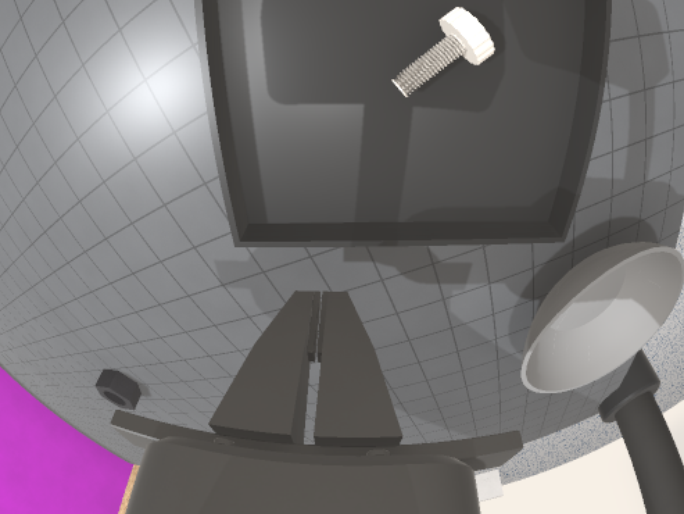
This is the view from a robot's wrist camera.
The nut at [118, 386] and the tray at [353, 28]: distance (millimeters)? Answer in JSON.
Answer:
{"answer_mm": 314}
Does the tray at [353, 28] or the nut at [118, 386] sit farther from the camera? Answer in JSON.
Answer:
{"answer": "nut"}
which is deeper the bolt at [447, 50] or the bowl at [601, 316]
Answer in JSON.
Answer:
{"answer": "bowl"}
